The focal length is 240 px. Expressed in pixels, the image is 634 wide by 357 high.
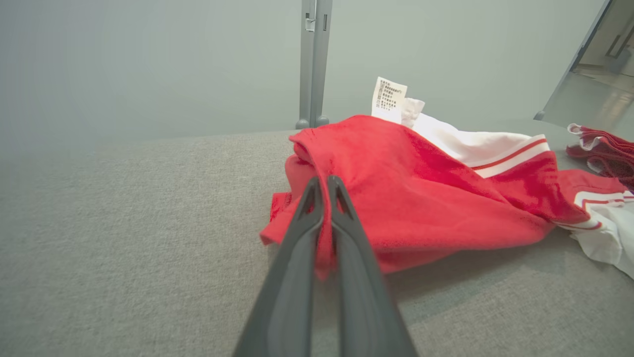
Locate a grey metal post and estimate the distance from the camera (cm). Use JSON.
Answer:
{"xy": [317, 64], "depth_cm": 62.0}

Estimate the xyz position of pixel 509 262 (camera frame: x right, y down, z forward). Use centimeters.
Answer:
(16.0, 8.0, 19.7)

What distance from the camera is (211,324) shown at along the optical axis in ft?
0.482

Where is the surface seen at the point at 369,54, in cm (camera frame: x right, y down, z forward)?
(13.7, -30.6, 64.9)

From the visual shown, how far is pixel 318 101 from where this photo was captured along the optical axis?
683mm

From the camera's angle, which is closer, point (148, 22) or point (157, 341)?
point (157, 341)

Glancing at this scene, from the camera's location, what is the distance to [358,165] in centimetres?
14.7

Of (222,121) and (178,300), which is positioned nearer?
(178,300)

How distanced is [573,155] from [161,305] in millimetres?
552

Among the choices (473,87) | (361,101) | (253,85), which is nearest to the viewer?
(253,85)

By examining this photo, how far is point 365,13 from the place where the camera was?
0.587 m

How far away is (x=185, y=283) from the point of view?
6.49 inches

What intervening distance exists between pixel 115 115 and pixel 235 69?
0.990 ft

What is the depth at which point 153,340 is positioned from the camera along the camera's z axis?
136 millimetres

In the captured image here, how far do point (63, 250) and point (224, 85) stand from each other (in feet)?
1.598

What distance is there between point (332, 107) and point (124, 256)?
0.618 meters

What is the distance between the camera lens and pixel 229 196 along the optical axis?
9.35 inches

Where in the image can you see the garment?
(421, 188)

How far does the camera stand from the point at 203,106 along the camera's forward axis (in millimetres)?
597
